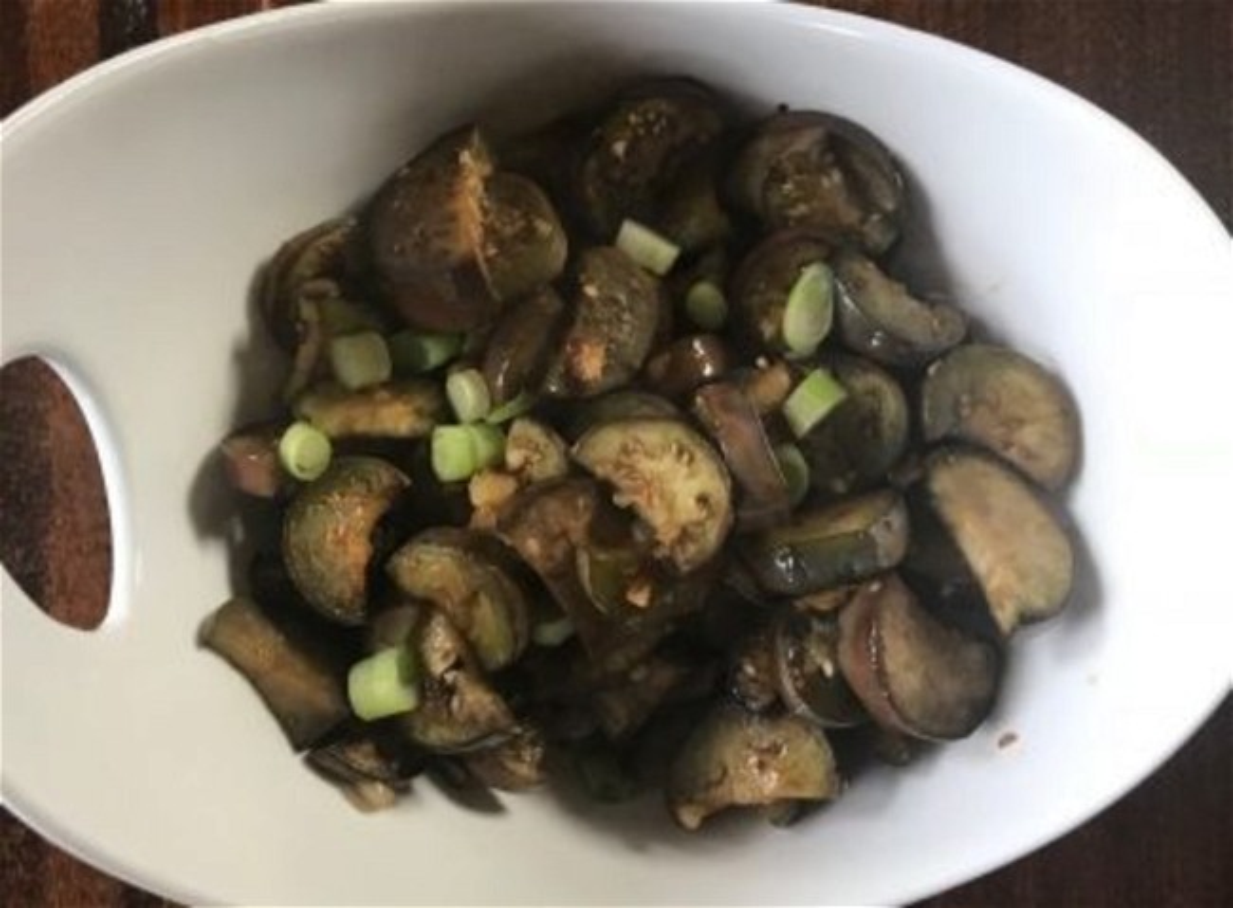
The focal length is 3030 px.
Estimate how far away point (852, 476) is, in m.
0.620
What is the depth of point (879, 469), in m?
0.622
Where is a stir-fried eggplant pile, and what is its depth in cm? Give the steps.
Location: (636, 472)
Endpoints: (234, 480), (1076, 457)
Span in pixels = √((1076 − 234)² + (480 − 457)²) = 842 px
True span ≈ 17.2 cm
Depth = focal length × true span / span in pixels = 3030 × 17.2 / 842 = 61.9 cm
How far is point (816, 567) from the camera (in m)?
0.607
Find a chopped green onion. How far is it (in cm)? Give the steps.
Location: (809, 309)
Endpoints: (797, 355), (820, 262)
Span in pixels = √((820 − 797)² + (355 − 262)²) = 96 px
True span ≈ 1.9 cm
Depth = focal length × true span / span in pixels = 3030 × 1.9 / 96 = 60.0 cm
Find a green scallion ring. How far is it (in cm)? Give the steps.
Location: (384, 685)
Endpoints: (351, 709), (414, 658)
Span in pixels = √((414 − 351)² + (709 − 658)²) = 81 px
True span ≈ 1.6 cm
Depth = focal length × true span / span in pixels = 3030 × 1.6 / 81 = 59.9 cm
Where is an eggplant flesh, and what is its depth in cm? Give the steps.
Location: (1002, 535)
Endpoints: (945, 448), (1055, 613)
Span in pixels = √((1055 − 945)² + (613 − 448)²) = 198 px
True span ≈ 4.0 cm
Depth = focal length × true span / span in pixels = 3030 × 4.0 / 198 = 61.2 cm
